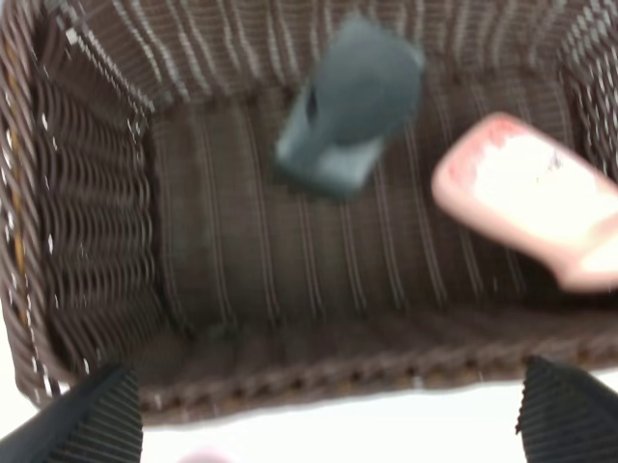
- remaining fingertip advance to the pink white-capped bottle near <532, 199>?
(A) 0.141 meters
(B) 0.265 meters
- (A) 0.141 meters
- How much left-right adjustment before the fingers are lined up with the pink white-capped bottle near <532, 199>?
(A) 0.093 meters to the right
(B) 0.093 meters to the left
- (A) 0.093 meters to the right
